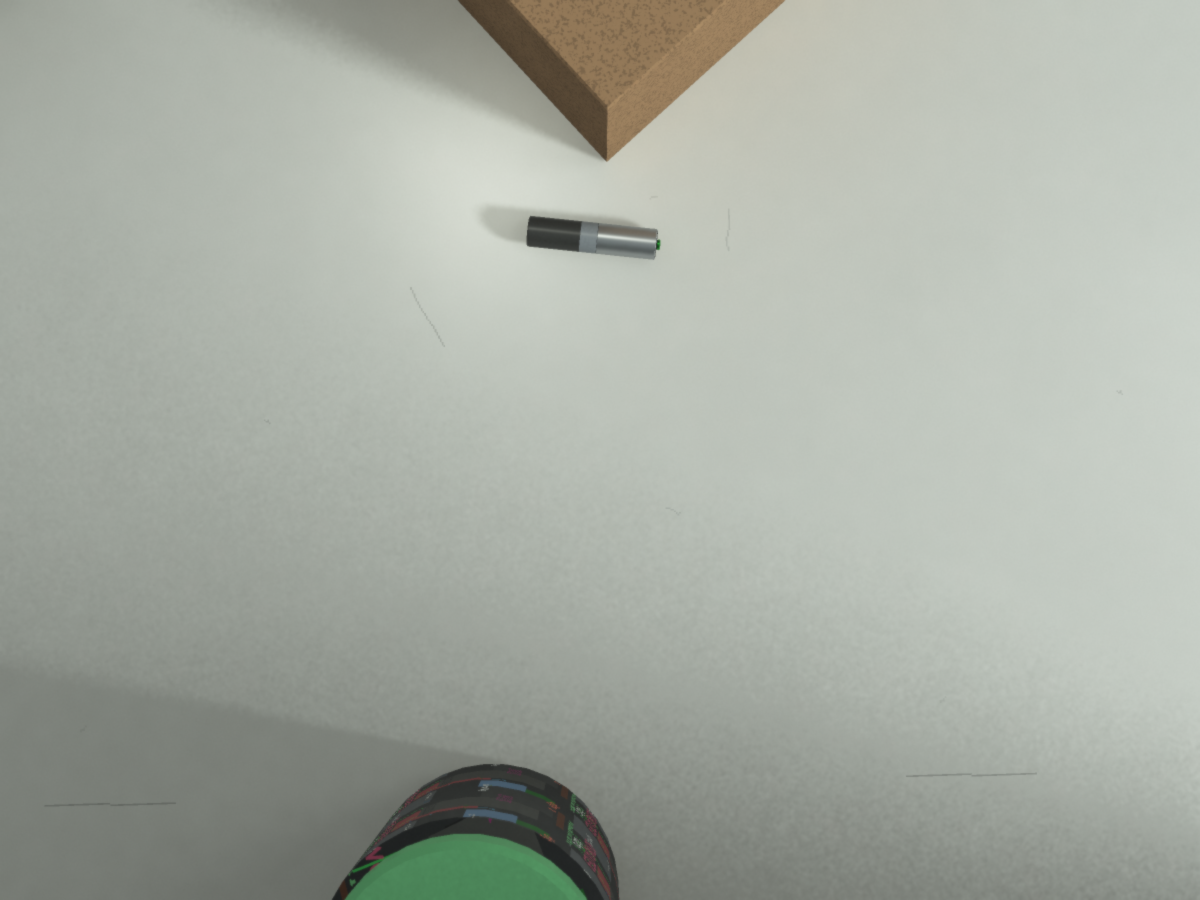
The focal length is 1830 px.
Query: Looking at this photo, what's the depth of the surface at <1072, 479>? Round it. Spell it out.
Result: sixty-two centimetres
Query: The surface at <389, 862> closer than the battery near <592, 237>? (Y/N)
Result: Y
Query: Distance of the surface at <610, 139> from the lens? Round it. Spell it out.
Result: sixty centimetres
